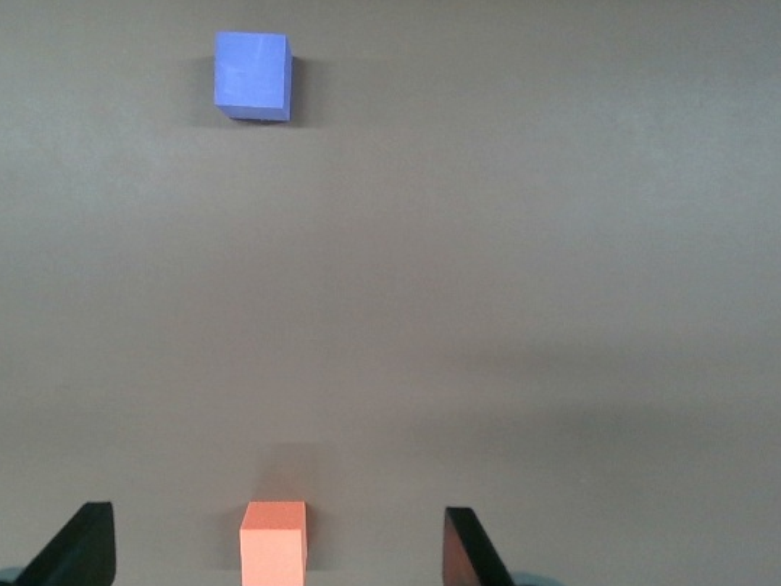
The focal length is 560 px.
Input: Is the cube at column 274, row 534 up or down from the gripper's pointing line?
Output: down
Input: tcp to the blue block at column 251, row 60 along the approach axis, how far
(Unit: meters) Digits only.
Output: 0.341
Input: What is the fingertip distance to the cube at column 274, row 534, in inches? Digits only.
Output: 16.4
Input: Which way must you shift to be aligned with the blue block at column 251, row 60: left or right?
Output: left
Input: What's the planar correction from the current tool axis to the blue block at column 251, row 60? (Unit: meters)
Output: 0.045 left / 0.237 up
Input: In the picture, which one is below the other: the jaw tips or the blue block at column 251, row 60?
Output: the jaw tips
